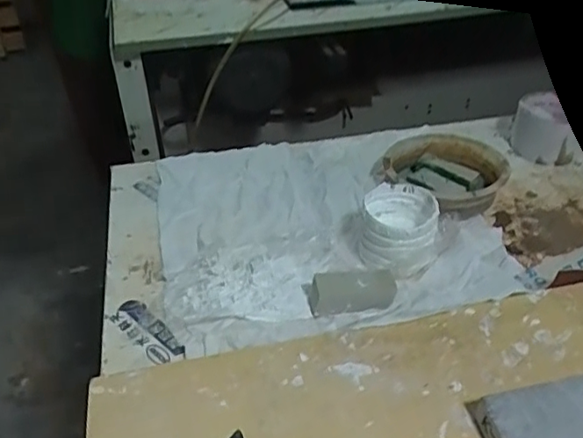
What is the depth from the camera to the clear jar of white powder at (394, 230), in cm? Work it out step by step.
Edges: (399, 183), (399, 278)
Real size parallel to the image plane ~ 8.7 cm
Apparent size = 278 - 183 = 95 px
Focal length ~ 580 px
Distance from the camera = focal length * real size / apparent size = 580 * 8.7 / 95 = 53.1 cm
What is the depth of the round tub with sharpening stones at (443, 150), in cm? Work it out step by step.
Edges: (391, 146), (495, 198)
Real size parallel to the image plane ~ 12.5 cm
Apparent size = sqrt((495 - 391)**2 + (198 - 146)**2) = 116 px
Distance from the camera = focal length * real size / apparent size = 580 * 12.5 / 116 = 62.5 cm
